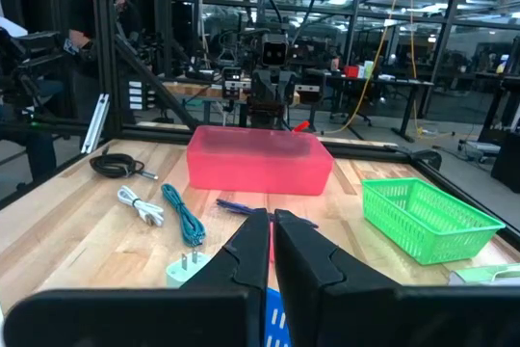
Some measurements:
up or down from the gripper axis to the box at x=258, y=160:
down
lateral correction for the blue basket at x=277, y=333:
right
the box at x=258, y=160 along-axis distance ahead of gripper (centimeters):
40.2
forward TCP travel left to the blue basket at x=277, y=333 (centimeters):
8.6
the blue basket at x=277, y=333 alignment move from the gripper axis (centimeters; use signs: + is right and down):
1.4, 14.7
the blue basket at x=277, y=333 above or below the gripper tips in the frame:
below
